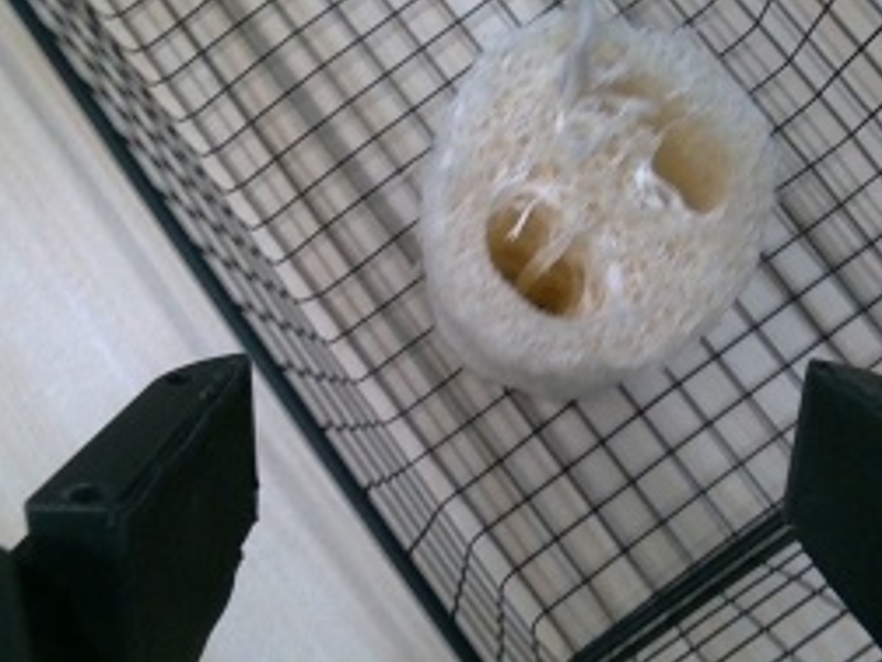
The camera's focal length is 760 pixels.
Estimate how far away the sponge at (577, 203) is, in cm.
13.2
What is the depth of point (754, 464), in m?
0.201
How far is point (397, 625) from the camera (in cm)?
20.4
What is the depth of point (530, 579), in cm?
20.3
